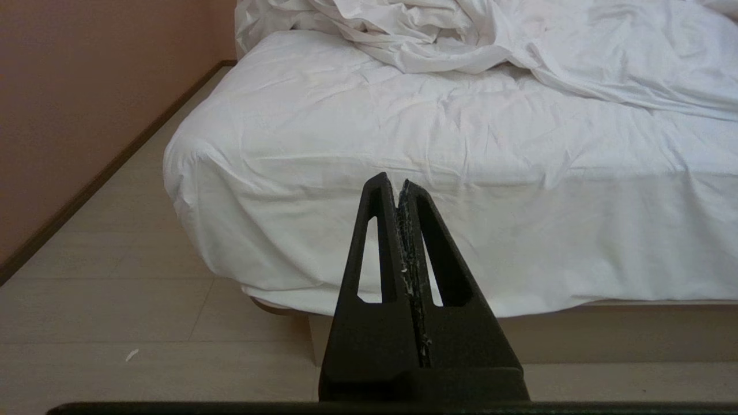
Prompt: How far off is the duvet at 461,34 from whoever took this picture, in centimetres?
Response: Somewhere near 65.3cm.

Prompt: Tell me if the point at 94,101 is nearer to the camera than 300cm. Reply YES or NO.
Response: YES

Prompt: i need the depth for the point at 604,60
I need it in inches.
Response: Its depth is about 23.1in.

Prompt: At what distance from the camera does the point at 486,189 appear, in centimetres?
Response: Approximately 47.6cm.

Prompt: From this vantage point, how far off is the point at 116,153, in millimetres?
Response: Looks like 1442mm.

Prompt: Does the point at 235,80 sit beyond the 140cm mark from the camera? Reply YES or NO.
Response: NO

